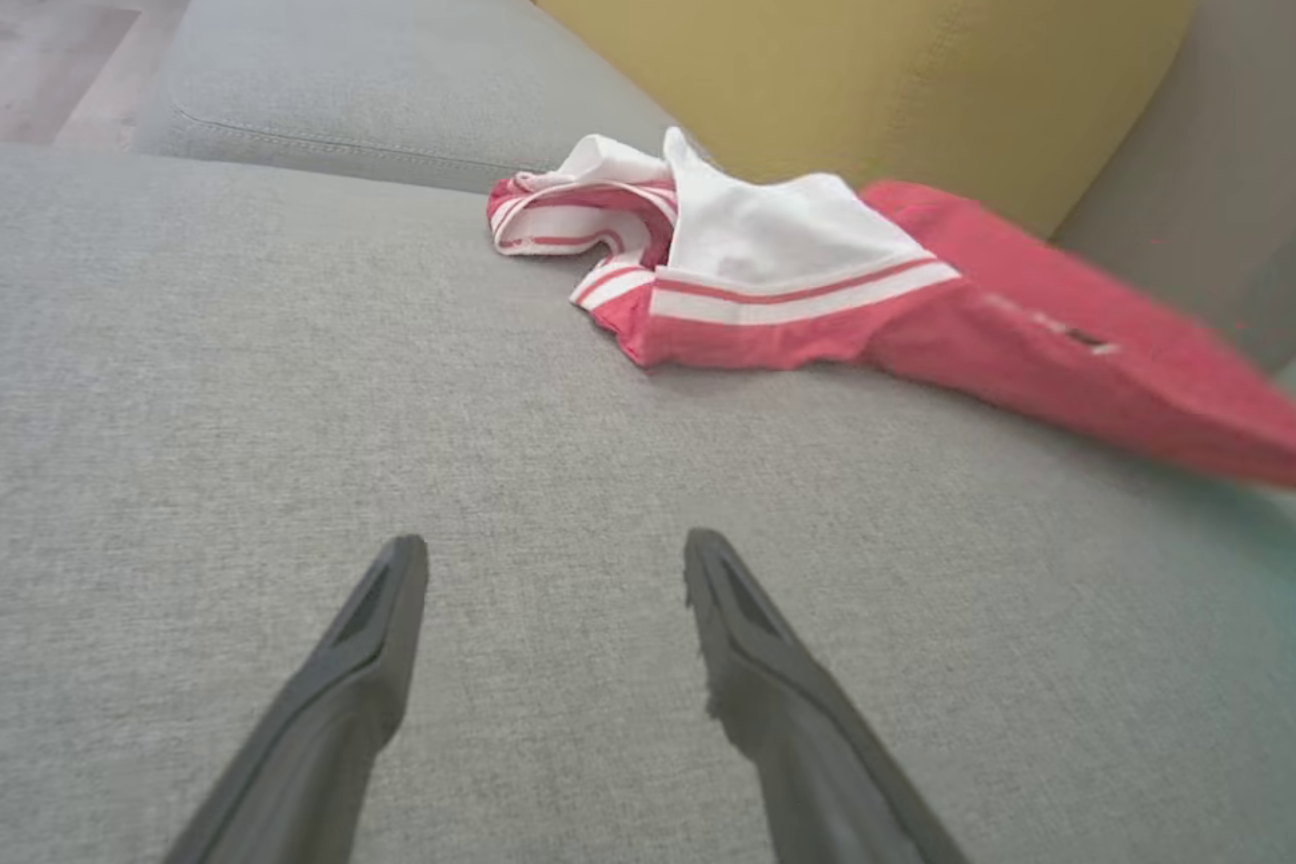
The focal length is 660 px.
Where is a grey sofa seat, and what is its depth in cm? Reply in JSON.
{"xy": [413, 84], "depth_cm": 55.2}
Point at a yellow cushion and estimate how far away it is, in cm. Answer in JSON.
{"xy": [958, 88], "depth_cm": 53.9}
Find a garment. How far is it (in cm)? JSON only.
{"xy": [786, 275], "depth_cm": 26.8}
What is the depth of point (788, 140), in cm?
65.9
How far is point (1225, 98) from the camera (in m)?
0.559
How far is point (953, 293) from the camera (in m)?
0.273
